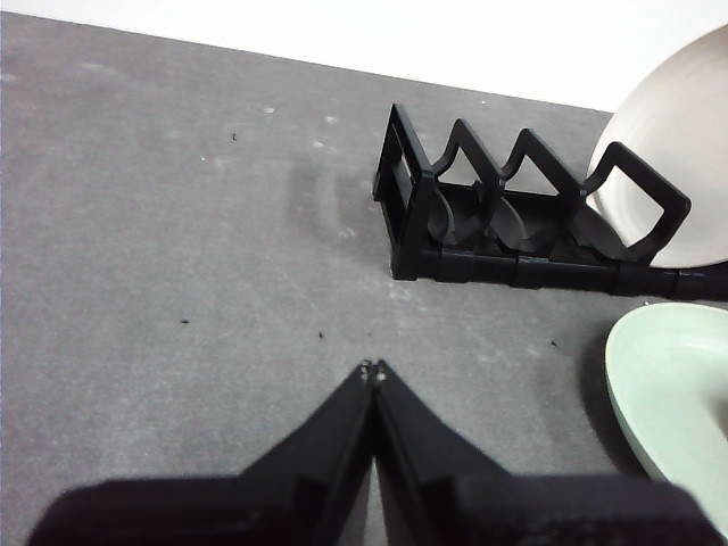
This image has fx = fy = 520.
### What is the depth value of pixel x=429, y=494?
About 6.8 cm.

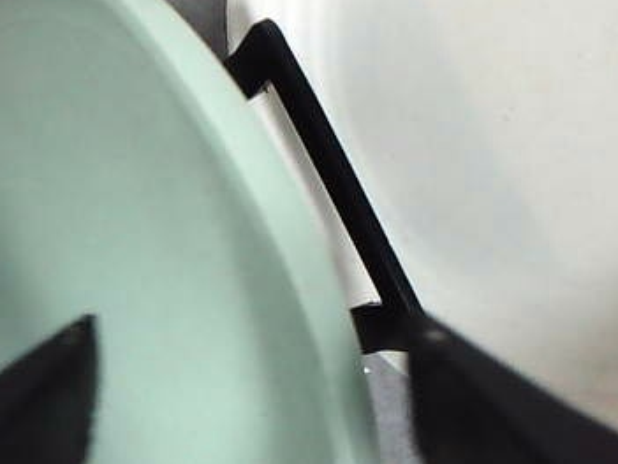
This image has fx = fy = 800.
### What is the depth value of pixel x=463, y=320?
About 26.0 cm.

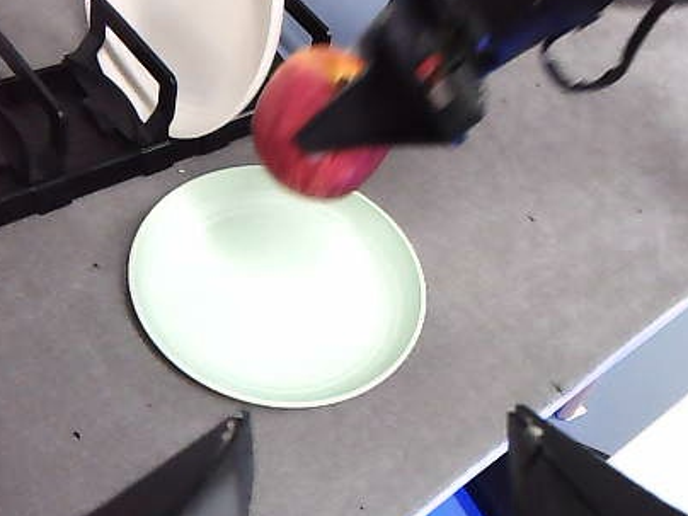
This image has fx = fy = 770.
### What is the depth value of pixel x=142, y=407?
About 47.2 cm.

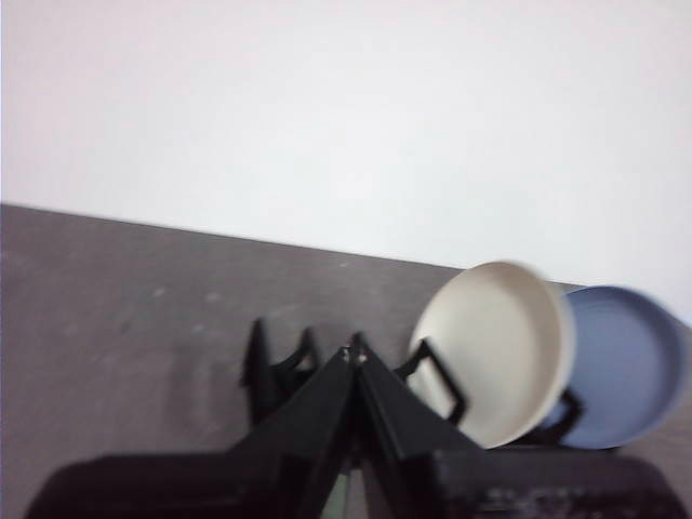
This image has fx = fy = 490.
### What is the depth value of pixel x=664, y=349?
About 52.0 cm.

